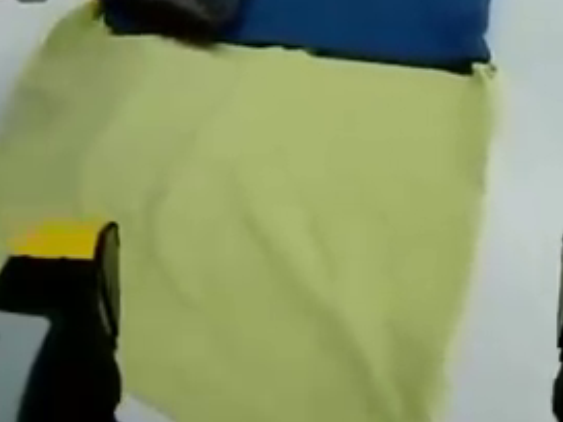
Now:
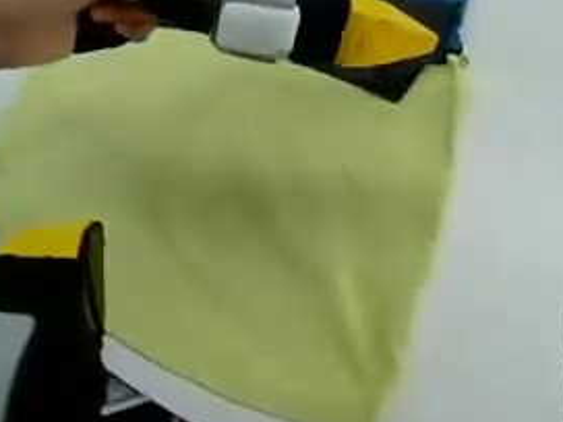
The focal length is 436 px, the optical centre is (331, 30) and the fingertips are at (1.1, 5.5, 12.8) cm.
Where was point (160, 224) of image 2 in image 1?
[157, 253]
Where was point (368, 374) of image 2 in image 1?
out of view
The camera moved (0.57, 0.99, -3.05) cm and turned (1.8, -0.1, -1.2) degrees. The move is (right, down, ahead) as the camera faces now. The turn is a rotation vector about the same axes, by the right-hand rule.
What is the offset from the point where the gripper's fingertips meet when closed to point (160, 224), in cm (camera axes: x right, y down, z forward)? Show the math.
In image 1: (157, 253)
Lens distortion: too large to triangulate
Depth by eye ≈ 22.3 cm
Right of the camera ≈ -10.0 cm
Down from the camera ≈ 11.4 cm
From the fingertips = (right, down, depth) - fingertips = (-10.0, 11.4, 22.3) - (1.1, 5.5, 12.8) = (-11.1, 5.9, 9.5) cm
Between the fingers? no
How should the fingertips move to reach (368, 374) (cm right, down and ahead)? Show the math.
In image 1: out of view, so can't triangulate
Depth by eye ≈ 15.4 cm
Right of the camera ≈ 1.7 cm
Down from the camera ≈ 15.8 cm
From the fingertips = (right, down, depth) - fingertips = (1.7, 15.8, 15.4) - (1.1, 5.5, 12.8) = (0.6, 10.3, 2.6) cm
Between the fingers? no
